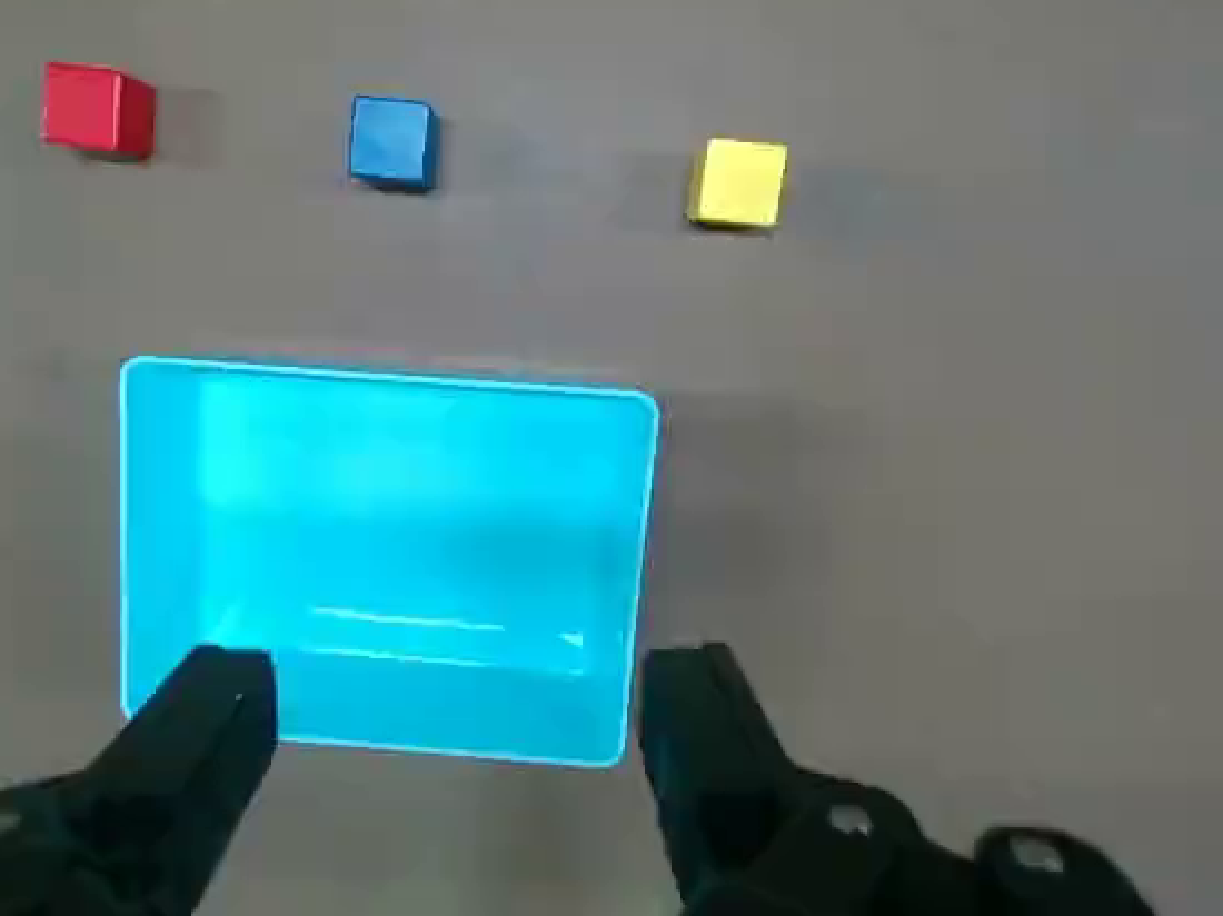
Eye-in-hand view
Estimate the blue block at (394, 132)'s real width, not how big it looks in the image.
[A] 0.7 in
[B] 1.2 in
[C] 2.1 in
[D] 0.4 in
C
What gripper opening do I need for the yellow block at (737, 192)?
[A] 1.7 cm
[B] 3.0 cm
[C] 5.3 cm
C
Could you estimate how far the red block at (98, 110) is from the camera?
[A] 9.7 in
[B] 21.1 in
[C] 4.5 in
B
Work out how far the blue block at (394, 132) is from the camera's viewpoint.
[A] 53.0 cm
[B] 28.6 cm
A
